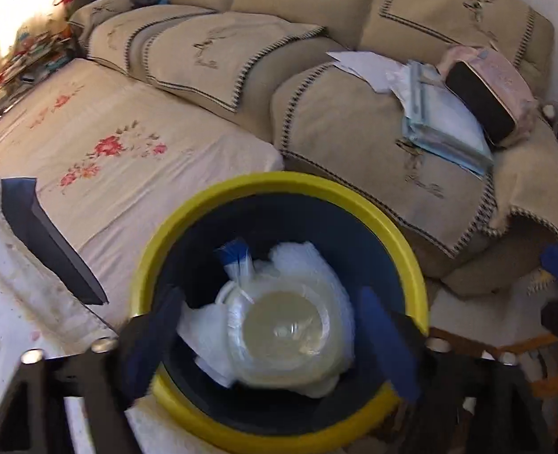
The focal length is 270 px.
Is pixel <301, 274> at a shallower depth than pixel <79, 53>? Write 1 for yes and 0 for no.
1
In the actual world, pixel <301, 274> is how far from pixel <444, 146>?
Around 54.2 centimeters.
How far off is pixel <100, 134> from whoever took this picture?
Around 93.7 centimeters.
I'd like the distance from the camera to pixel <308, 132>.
Around 71.5 centimeters.
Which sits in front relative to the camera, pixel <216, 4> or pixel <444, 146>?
Pixel <444, 146>.
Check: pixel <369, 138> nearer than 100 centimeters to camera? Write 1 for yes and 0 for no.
1
